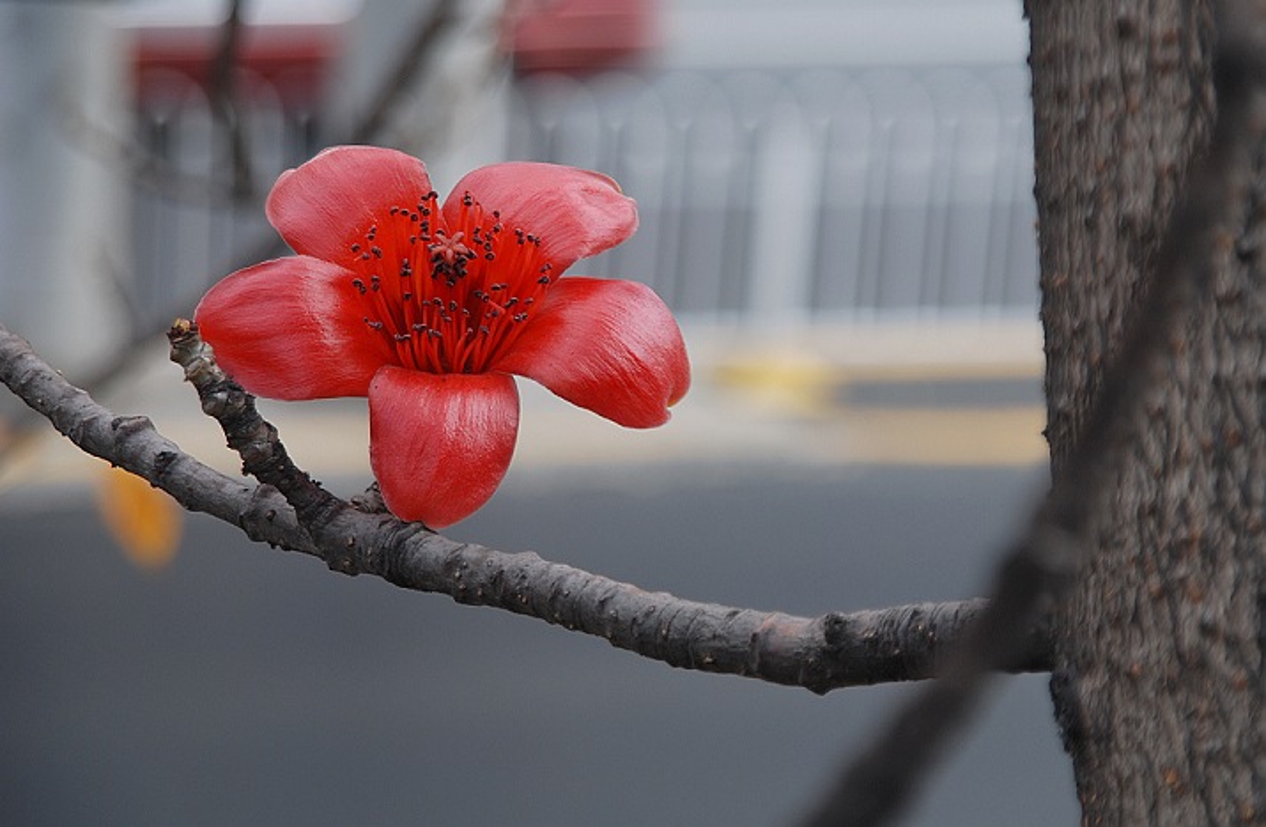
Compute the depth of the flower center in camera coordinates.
~61.6 cm
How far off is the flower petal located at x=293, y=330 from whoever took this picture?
~57.8 cm
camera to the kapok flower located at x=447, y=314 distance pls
~60.7 cm
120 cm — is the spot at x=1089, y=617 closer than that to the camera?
yes
